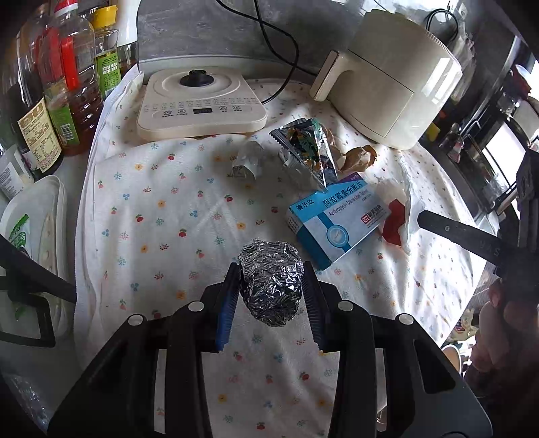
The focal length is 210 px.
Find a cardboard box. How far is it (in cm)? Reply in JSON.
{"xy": [330, 222], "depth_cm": 18.2}
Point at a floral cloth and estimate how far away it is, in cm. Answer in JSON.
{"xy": [169, 216], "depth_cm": 17.2}
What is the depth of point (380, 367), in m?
0.12
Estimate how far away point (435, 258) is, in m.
0.23
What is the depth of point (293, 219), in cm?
18.7
